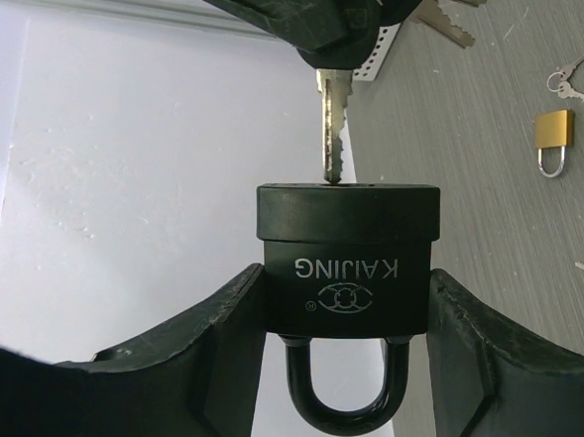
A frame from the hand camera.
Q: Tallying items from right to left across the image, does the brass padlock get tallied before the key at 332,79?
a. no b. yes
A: b
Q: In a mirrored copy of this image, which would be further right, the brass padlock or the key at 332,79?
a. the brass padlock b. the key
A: b
